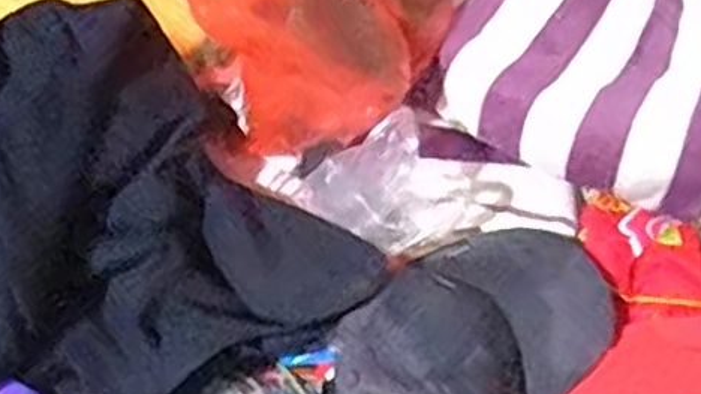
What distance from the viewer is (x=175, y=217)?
2.741 ft

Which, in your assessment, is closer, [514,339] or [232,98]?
[514,339]

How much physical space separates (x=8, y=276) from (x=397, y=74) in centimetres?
35.3

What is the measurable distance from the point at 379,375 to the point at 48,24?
389mm

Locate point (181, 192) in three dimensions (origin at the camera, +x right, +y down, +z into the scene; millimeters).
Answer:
(-142, -4, 835)

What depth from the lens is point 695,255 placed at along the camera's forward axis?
0.851m

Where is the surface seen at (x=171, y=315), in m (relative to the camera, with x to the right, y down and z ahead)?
(-0.151, 0.100, 0.836)

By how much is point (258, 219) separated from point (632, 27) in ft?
1.275

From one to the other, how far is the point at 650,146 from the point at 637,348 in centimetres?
17.6

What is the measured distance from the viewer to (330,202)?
0.852m

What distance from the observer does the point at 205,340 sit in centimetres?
83.8

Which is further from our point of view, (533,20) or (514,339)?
(533,20)

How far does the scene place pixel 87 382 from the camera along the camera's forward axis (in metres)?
0.817

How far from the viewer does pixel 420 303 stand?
0.788 m

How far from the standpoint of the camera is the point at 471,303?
2.596 feet

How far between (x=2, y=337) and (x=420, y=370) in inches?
13.17

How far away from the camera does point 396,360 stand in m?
0.764

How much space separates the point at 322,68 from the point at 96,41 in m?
0.183

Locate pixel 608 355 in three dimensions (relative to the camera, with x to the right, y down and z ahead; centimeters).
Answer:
(22.3, 13.7, 85.0)

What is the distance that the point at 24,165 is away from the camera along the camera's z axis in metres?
0.785
